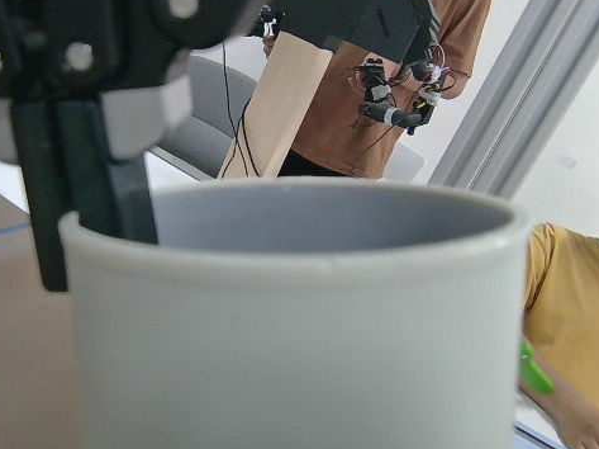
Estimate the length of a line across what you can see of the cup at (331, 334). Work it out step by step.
Physical size ≈ 6.9 cm
Opposite edges: (76, 334), (518, 334)
Apparent size = 518 − 76 = 442 px
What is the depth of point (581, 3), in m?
0.41
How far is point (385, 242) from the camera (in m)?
0.14
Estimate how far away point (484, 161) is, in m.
0.45
